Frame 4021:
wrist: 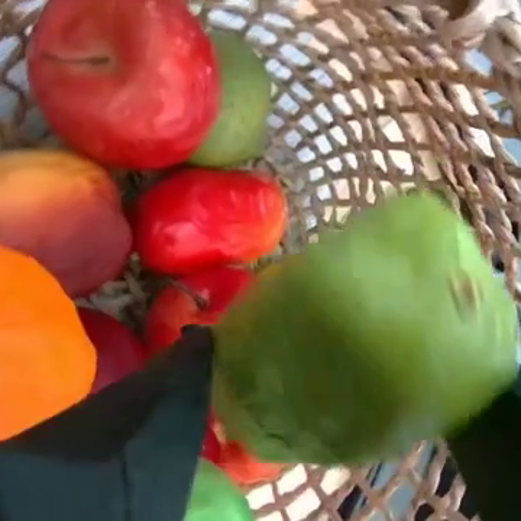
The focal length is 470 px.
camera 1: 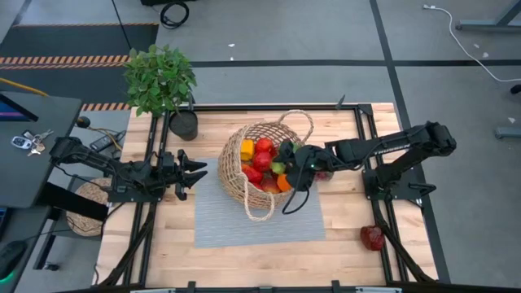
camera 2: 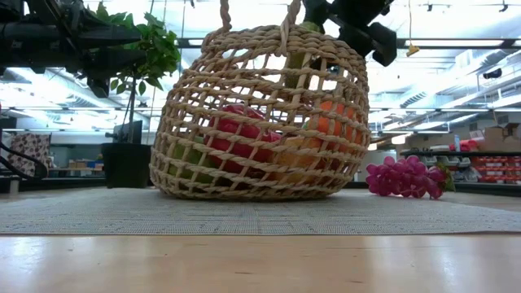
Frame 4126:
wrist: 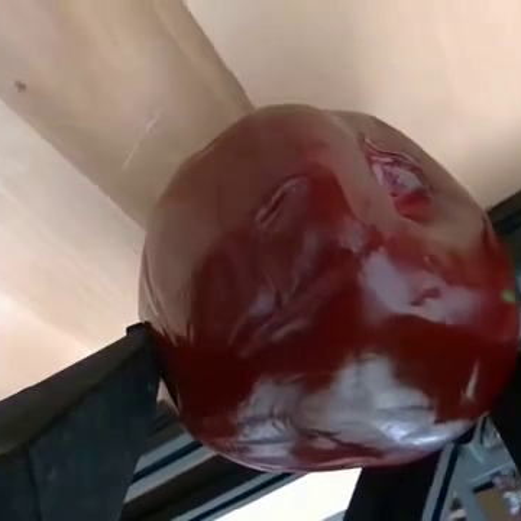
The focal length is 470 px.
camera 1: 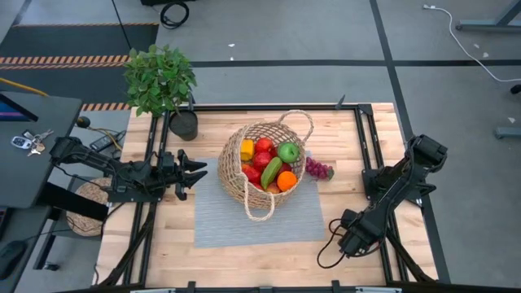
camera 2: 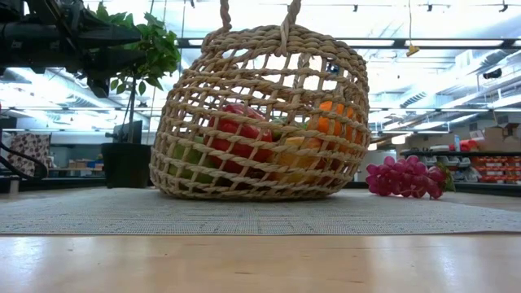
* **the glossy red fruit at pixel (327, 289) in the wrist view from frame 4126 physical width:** 76 mm
